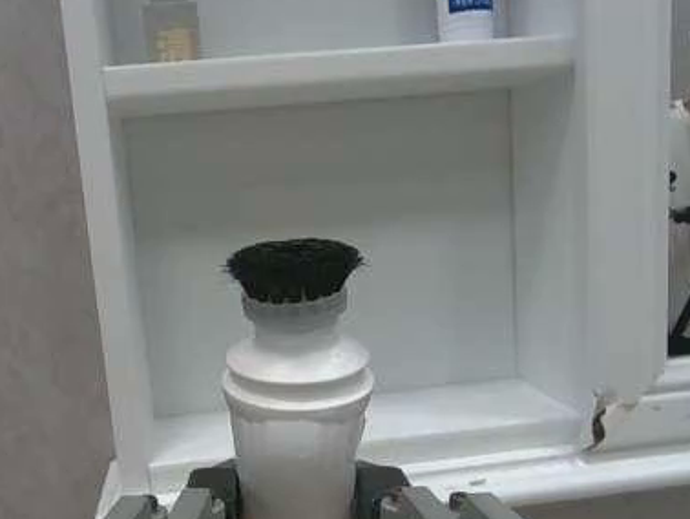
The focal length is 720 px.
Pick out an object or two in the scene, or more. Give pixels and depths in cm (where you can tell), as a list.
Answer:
- cabinet (329,74): 40.4 cm
- white bottle (296,384)

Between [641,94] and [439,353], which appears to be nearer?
[641,94]

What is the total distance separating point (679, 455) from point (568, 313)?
0.102 meters

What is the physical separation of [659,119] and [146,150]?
29.5 cm

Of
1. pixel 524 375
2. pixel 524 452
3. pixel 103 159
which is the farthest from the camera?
pixel 524 375

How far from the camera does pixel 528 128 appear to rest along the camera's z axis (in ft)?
1.582

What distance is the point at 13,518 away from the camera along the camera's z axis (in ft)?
1.505

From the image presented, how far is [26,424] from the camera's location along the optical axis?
1.496 feet

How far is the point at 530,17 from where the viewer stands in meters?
0.451

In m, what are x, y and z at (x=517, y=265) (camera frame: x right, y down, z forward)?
(0.116, 0.005, 0.510)

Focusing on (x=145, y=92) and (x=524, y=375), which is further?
(x=524, y=375)

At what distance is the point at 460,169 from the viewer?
50.1cm

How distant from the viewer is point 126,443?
37.2cm

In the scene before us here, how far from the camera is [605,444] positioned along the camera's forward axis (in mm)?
423

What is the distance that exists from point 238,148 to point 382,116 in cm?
9.6

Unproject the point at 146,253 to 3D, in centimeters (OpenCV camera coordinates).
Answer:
(-12.8, -0.4, 45.7)

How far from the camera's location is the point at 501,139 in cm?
50.5

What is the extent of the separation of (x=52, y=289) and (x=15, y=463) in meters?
0.122
